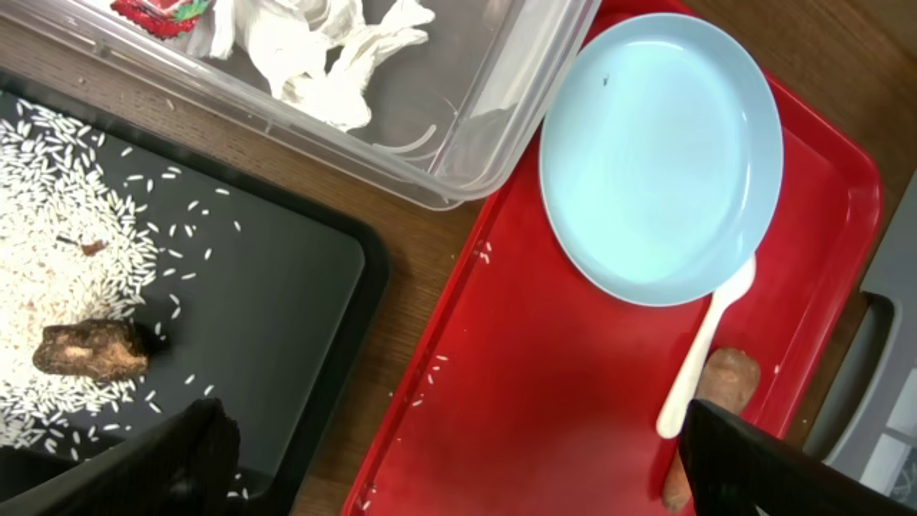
Measured from the camera, the farther of the white spoon seen at [727, 294] and the brown chunk seen at [93, 349] is the white spoon.
The brown chunk seen at [93, 349] is roughly 2.8 centimetres across.
From the white spoon seen at [727, 294] to the brown chunk seen at [93, 349] it is 39.1 centimetres.
